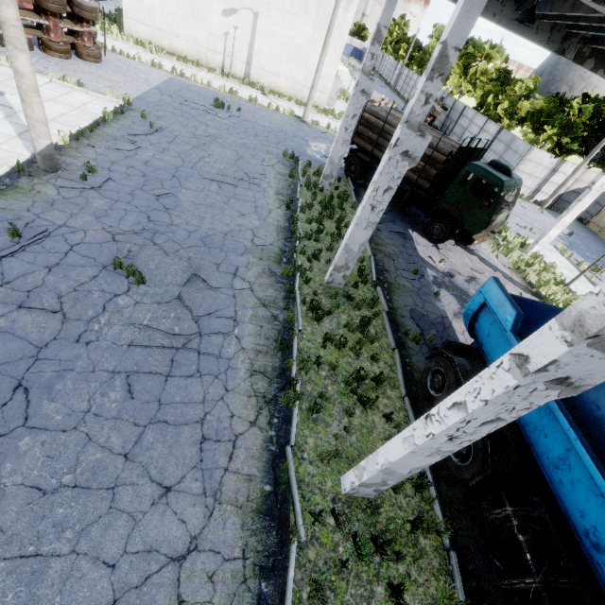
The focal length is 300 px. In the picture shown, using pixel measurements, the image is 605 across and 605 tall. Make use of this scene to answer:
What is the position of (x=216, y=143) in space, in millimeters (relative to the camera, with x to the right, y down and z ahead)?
(-4264, -7940, 15078)

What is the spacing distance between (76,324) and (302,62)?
27.3m

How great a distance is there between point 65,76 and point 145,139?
6.85 metres

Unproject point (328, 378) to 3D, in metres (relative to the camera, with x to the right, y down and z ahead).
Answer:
(0.64, 1.87, 7.42)

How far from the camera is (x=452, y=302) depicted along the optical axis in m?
11.6

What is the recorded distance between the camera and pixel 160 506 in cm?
477

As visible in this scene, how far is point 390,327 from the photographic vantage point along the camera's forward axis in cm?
946

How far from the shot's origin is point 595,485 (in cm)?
419

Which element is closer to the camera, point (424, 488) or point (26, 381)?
point (26, 381)

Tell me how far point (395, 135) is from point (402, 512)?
26.1 feet

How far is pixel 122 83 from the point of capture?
1667 centimetres

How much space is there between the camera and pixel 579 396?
6574mm

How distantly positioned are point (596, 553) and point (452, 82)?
53.5 m

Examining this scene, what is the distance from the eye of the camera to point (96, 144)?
453 inches

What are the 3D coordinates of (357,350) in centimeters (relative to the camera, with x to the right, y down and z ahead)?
(148, 128, 810)

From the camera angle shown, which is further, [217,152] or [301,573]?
[217,152]

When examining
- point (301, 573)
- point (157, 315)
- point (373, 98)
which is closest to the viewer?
point (301, 573)

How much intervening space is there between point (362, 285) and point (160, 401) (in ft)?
23.5

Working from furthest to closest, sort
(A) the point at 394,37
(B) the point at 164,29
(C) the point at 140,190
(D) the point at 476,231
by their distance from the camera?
(A) the point at 394,37, (B) the point at 164,29, (D) the point at 476,231, (C) the point at 140,190

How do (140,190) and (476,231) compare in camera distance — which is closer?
(140,190)

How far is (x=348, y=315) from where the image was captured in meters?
9.24

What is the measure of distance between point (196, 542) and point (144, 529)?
793 millimetres

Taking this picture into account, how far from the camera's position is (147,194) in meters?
10.4
